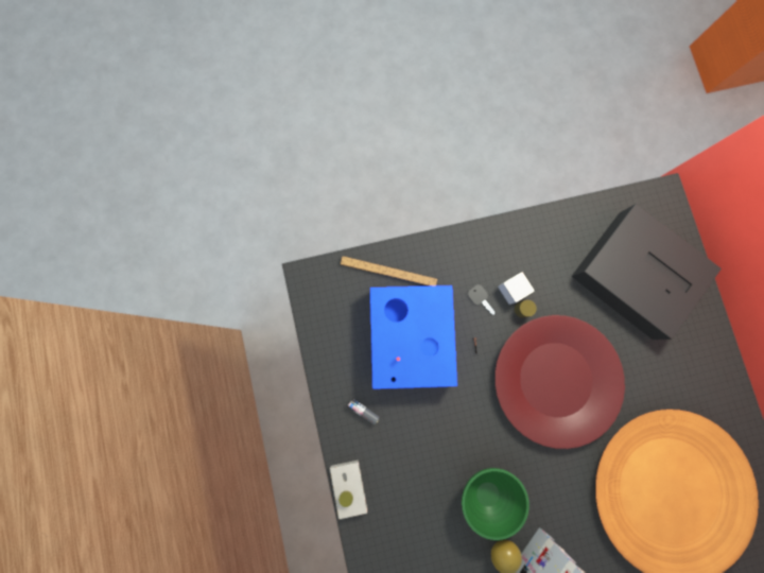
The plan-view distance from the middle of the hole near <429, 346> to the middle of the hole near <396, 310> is 7.3 centimeters.
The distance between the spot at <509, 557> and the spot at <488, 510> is 6.4 centimeters.
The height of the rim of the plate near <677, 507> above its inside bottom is 1.6 centimeters.
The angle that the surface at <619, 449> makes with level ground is 20°.
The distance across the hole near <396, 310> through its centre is 3.6 centimeters.
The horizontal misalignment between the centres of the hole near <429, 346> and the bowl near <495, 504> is 23.8 centimeters.
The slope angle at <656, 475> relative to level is 0°.
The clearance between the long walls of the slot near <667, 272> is 1.7 centimeters.
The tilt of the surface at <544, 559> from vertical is 0°.
